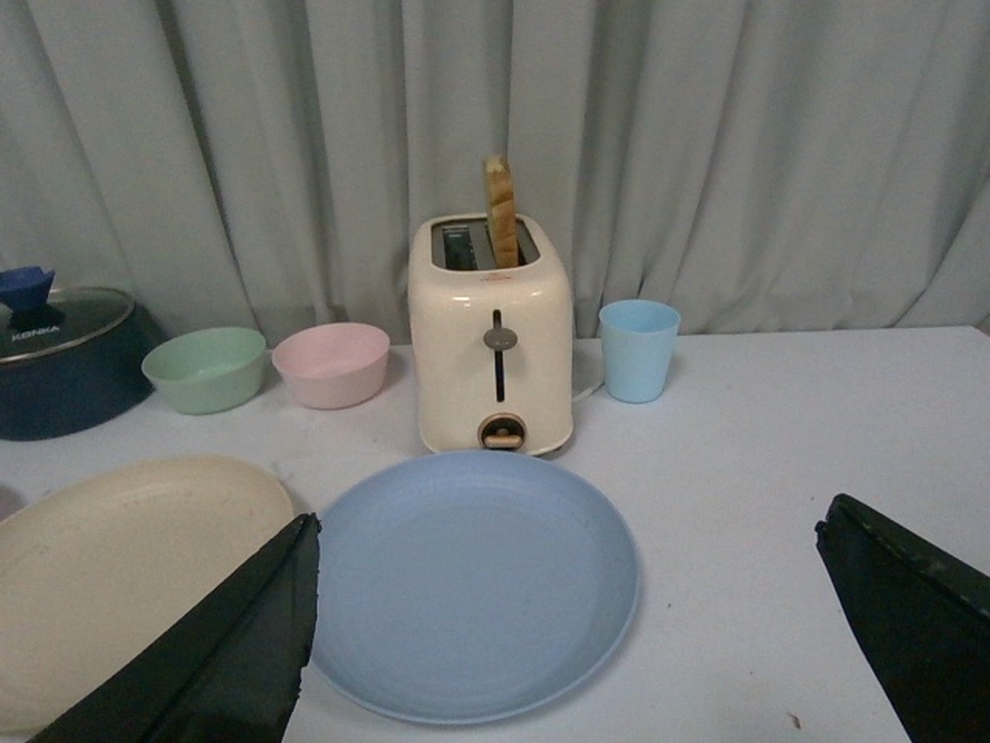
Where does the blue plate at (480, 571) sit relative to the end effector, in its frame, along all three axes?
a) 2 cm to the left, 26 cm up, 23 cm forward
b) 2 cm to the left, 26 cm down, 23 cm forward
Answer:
b
